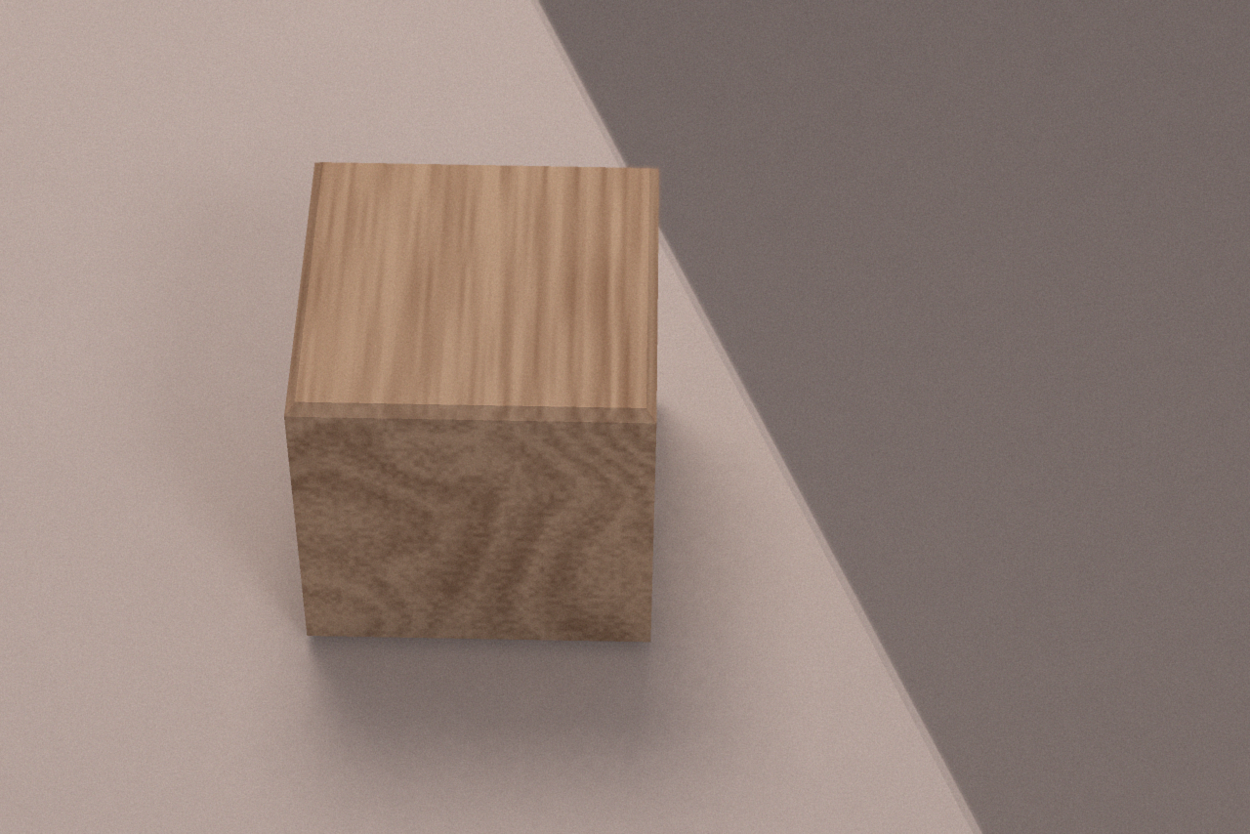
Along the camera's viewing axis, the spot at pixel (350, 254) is 17 inches out.
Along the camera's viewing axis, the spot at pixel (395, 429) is 16 inches out.
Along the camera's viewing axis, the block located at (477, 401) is 16 inches out.
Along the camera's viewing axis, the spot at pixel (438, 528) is 17 inches out.
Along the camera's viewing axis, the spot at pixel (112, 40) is 21 inches out.
